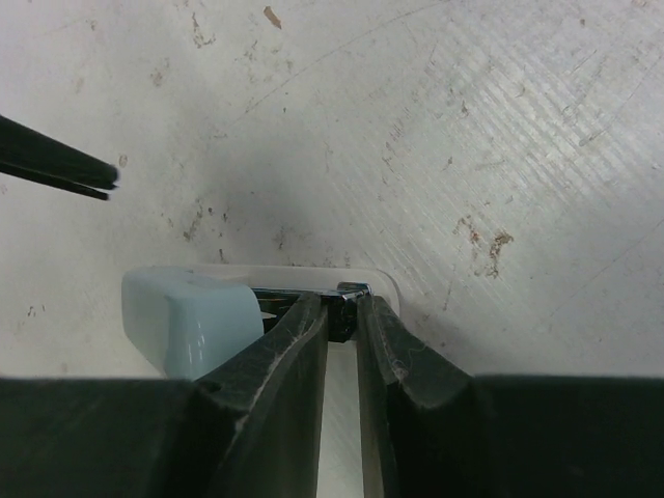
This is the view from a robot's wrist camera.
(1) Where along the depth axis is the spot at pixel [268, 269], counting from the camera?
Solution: 18.7 cm, roughly.
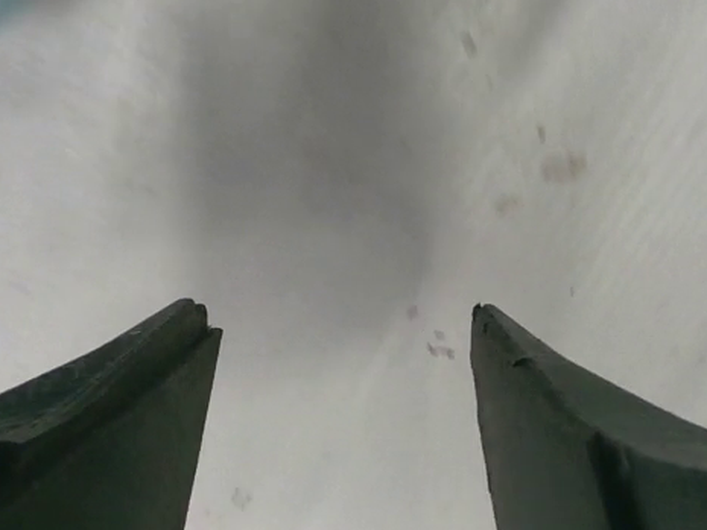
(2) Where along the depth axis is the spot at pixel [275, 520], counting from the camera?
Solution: 22.5 cm, roughly.
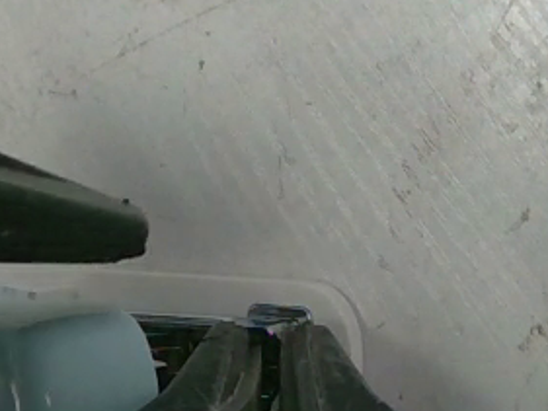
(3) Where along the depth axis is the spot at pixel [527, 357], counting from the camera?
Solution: 14.8 cm, roughly.
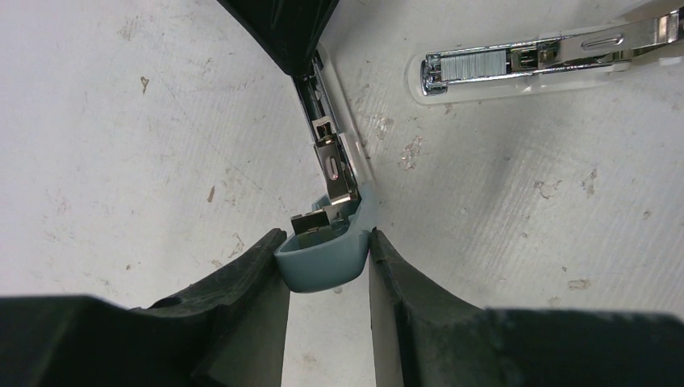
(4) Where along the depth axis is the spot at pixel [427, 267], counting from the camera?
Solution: 22.1 cm, roughly.
